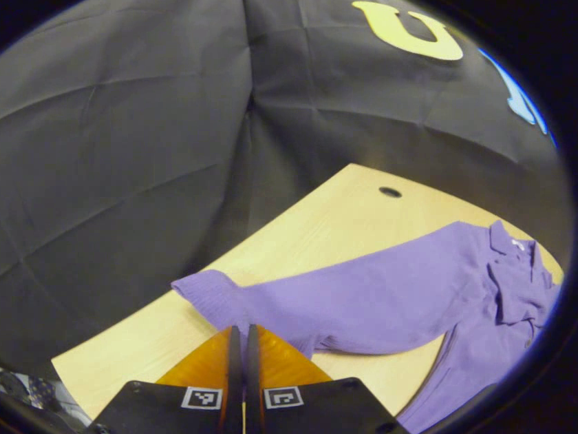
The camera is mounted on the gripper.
Query: Who's closer to the camera, the point at [272, 386] or the point at [140, 326]?
1. the point at [140, 326]
2. the point at [272, 386]
Result: 2
Query: Am I right that the point at [87, 280] is closer to the camera than the point at [358, 269], or not?
1. Yes
2. No
Result: 2
Query: What's the spatial distance between the point at [87, 280] and the point at [133, 146]?
1. 52.8cm
2. 95.9cm
Result: 1
